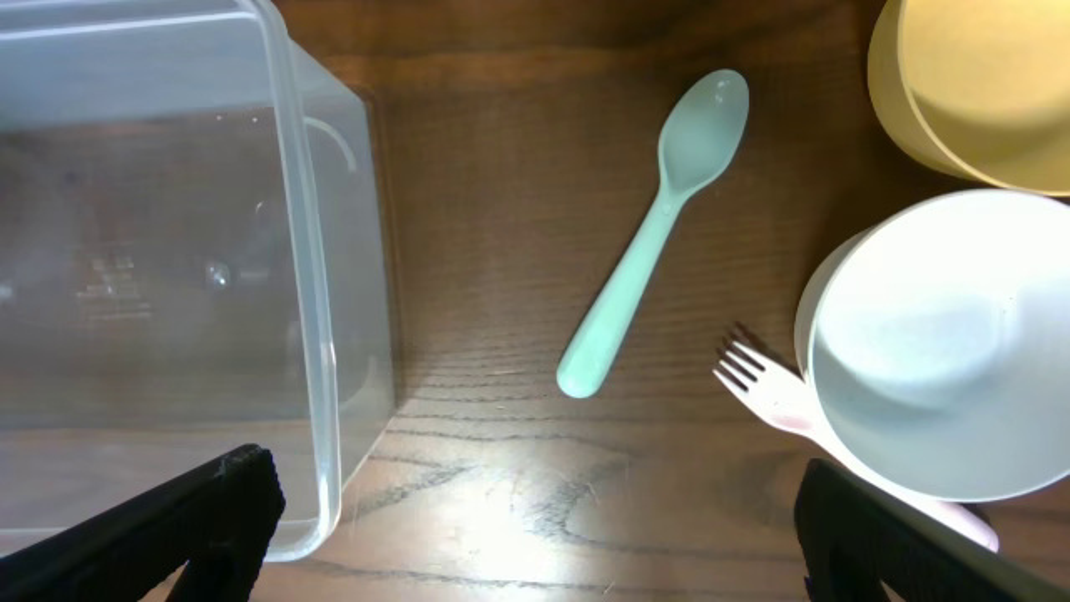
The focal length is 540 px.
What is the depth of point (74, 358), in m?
0.287
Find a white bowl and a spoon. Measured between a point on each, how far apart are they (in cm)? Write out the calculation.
White bowl: at (933, 316), depth: about 24.5 cm
Spoon: at (708, 117), depth: about 23.6 cm
Difference in the image plane: about 13.7 cm
Depth difference = 24.5 - 23.6 = 0.9 cm
Total distance = sqrt(difference in the image plane^2 + depth difference^2) = sqrt(13.7^2 + 0.9^2) = 13.7 cm
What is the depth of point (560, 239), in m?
0.257
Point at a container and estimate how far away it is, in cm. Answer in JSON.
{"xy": [194, 316], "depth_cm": 27.8}
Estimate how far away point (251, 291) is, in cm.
27.3
